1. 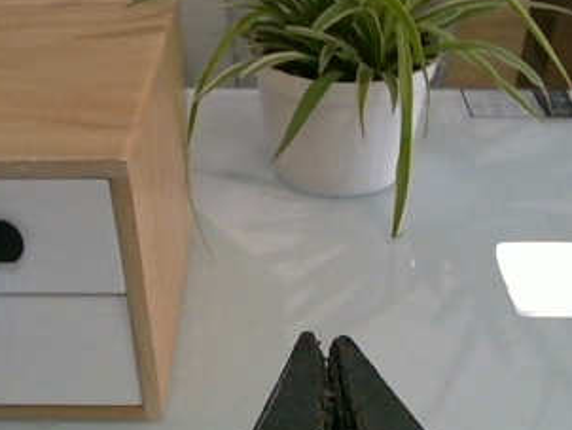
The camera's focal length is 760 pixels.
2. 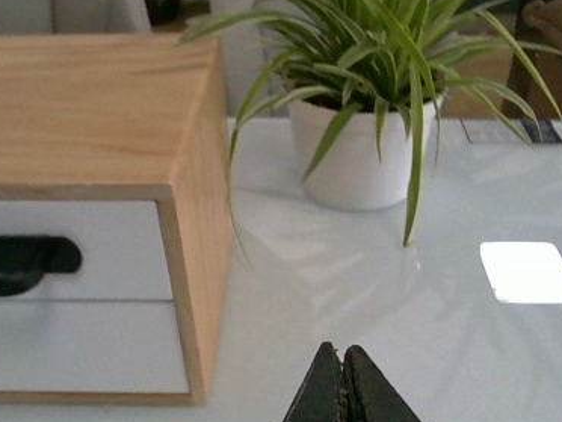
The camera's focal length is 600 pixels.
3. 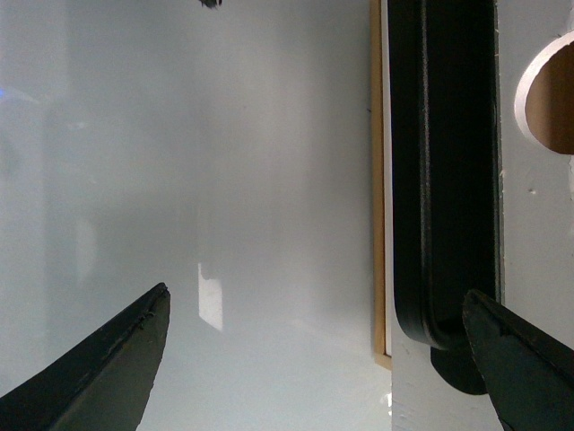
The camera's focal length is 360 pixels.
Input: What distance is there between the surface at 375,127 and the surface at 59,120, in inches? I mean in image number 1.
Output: I get 12.5 inches.
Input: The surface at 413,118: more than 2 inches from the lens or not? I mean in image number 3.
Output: yes
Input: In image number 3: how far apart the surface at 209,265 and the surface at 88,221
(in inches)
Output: Best guess: 3.2 inches.
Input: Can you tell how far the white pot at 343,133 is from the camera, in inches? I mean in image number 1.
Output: Estimated at 26.1 inches.
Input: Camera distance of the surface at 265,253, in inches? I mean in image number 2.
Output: About 24.9 inches from the camera.
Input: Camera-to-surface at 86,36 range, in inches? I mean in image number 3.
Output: Depth: 8.2 inches.
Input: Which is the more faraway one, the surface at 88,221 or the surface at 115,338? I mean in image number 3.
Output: Probably the surface at 88,221.
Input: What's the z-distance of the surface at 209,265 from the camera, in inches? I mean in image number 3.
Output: The depth is 9.7 inches.
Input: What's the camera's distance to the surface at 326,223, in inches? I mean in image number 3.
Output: Maybe 11.8 inches.
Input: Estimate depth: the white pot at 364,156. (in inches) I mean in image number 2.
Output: About 24.3 inches from the camera.
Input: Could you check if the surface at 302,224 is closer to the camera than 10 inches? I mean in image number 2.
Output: no
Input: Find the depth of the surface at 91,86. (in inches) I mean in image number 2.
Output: Depth: 18.1 inches.
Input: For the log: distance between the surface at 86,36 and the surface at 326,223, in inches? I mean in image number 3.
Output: roughly 8.2 inches
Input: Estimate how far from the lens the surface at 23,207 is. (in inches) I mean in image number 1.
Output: 15.7 inches.
